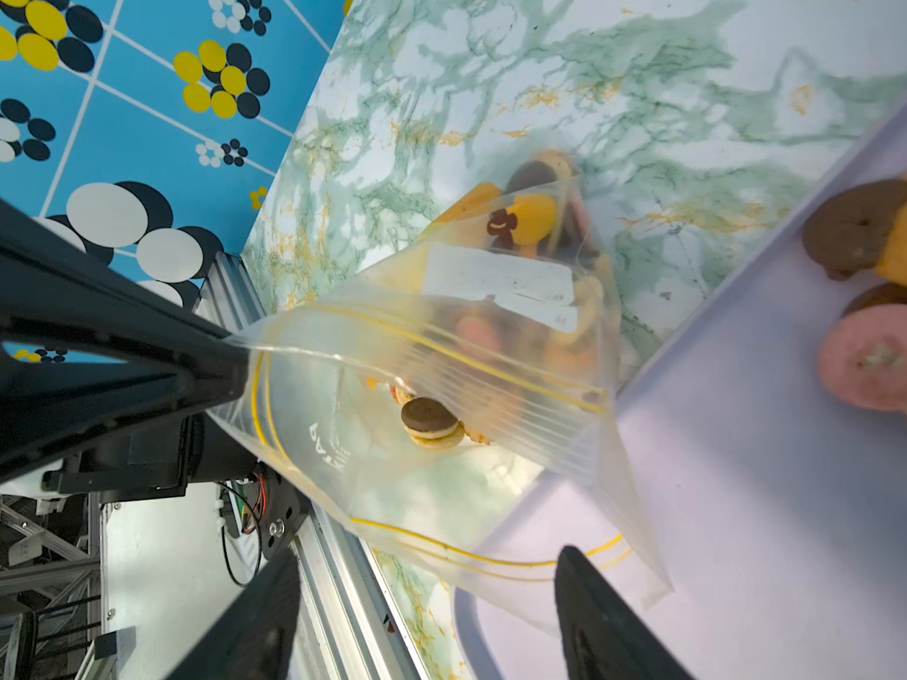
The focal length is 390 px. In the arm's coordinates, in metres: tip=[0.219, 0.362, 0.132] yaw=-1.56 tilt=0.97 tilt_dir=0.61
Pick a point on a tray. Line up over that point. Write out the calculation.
Tray: pixel (799, 495)
Spot straight below the gripper: (581, 522)
Offset right in the image ≈ 0.077 m
Offset up in the image ≈ 0.014 m
Image right, in the arm's axes = (cos(yaw), sin(yaw)) = (cos(-1.56), sin(-1.56)) = (0.011, -1.000)
Image up, in the arm's axes = (-sin(yaw), cos(yaw)) = (1.000, 0.011)
Move = offset right * image right + offset up * image up = 0.077 * (0.011, -1.000) + 0.014 * (1.000, 0.011) = (0.015, -0.077) m
New position = tip + move = (0.219, 0.362) + (0.015, -0.077) = (0.234, 0.285) m
Distance to move = sqrt(0.015^2 + (-0.077)^2) = 0.078 m
Lined up to begin with (within 0.02 m)? 0.078 >= 0.02, so no
